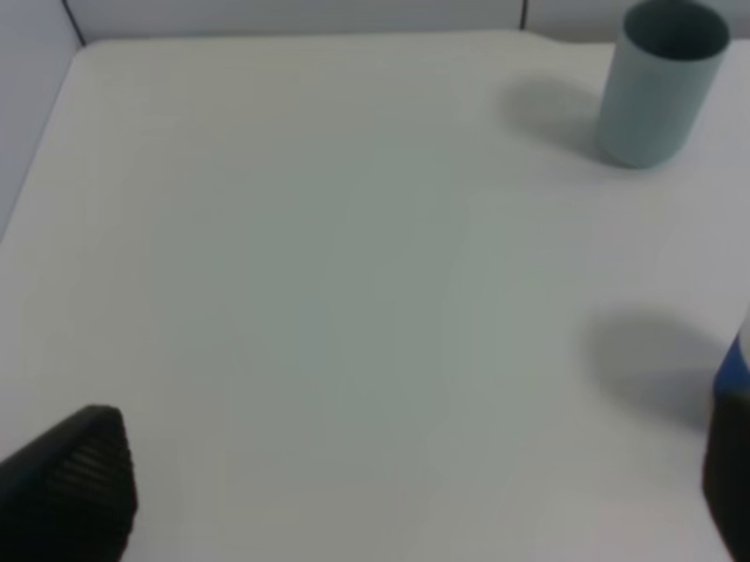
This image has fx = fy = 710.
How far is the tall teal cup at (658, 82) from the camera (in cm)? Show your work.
Real size ≈ 6.6 cm
Endpoints: (611, 65), (704, 100)
Size in the image = sqrt((704 - 611)^2 + (100 - 65)^2) = 99 px
Depth = focal length * real size / size in the image = 710 * 6.6 / 99 = 47.3 cm
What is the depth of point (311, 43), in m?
0.641
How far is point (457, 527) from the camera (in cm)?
37.0
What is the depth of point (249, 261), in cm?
48.3
